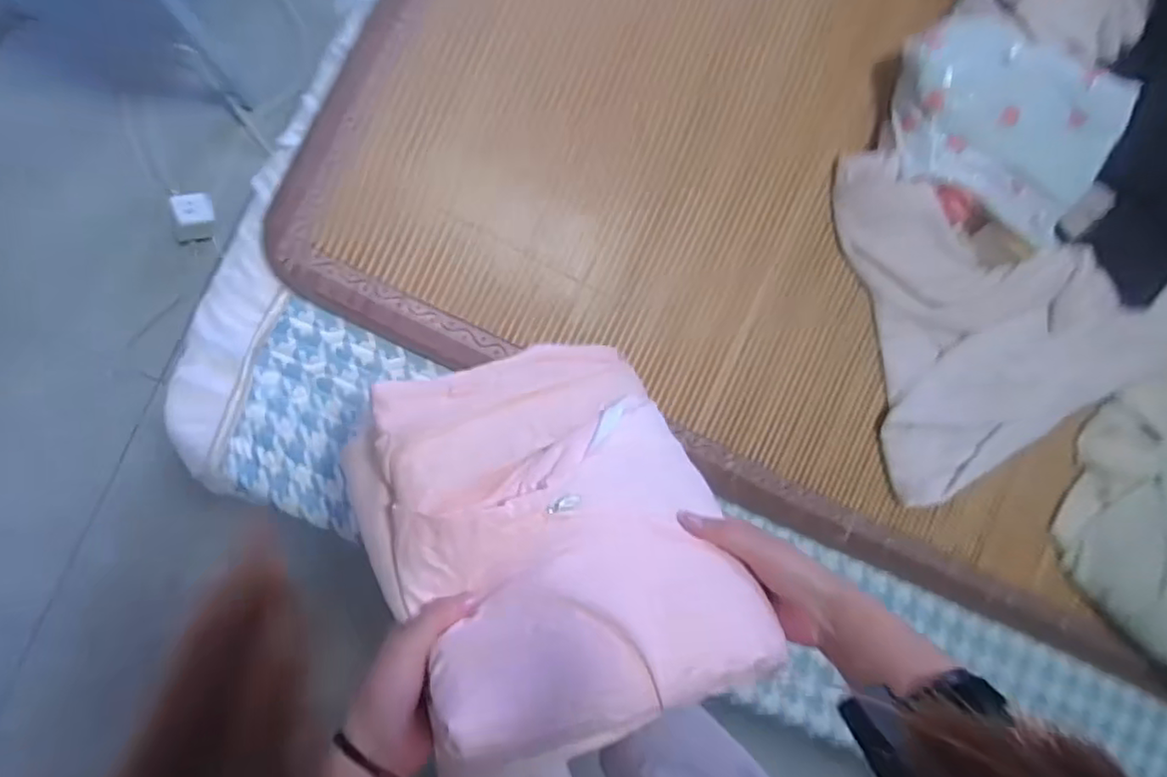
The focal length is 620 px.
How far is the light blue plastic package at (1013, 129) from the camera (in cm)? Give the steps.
Endpoints: (901, 55), (1105, 162)
Actual size: about 25.8 cm
Size in pixels = sqrt((1105 - 901)^2 + (162 - 55)^2) = 230 px
Depth = focal length * actual size / size in pixels = 620 * 25.8 / 230 = 69.5 cm
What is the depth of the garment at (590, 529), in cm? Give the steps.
Endpoints: (488, 362), (628, 735)
Actual size: about 29.7 cm
Size in pixels = sqrt((628 - 488)^2 + (735 - 362)^2) = 398 px
Depth = focal length * actual size / size in pixels = 620 * 29.7 / 398 = 46.3 cm
